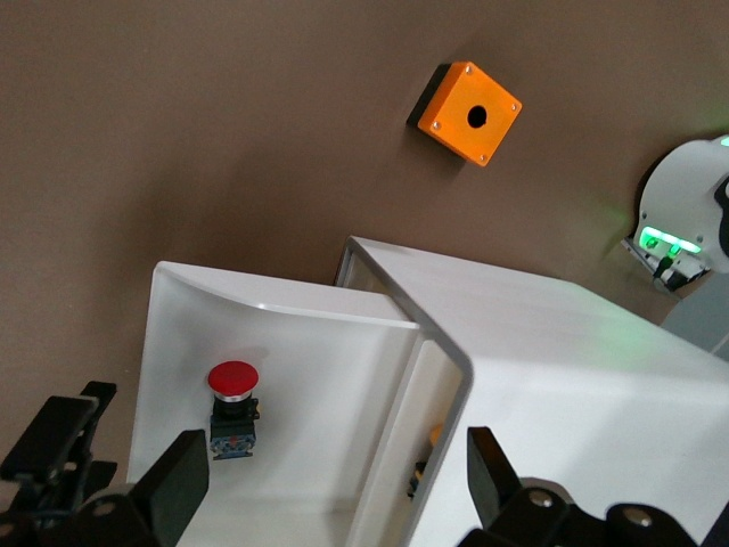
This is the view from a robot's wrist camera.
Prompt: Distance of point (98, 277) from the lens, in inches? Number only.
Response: 17.8

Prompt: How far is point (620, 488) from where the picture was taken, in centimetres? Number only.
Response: 36.2

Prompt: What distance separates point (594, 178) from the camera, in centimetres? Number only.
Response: 58.8

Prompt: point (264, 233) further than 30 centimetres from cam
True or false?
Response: true

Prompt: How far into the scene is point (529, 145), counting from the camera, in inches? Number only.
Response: 21.2

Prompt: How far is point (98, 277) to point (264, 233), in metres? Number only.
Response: 0.175

